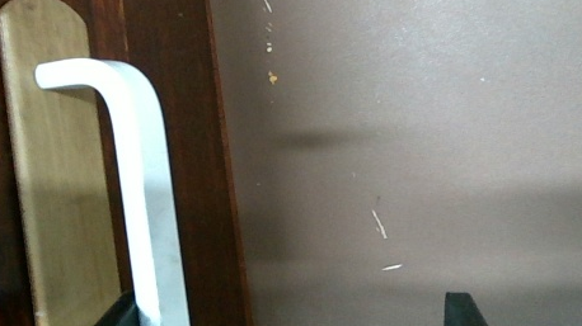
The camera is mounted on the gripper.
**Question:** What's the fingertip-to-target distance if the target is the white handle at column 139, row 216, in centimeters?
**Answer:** ~6.4 centimeters

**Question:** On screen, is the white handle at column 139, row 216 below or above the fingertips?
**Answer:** above

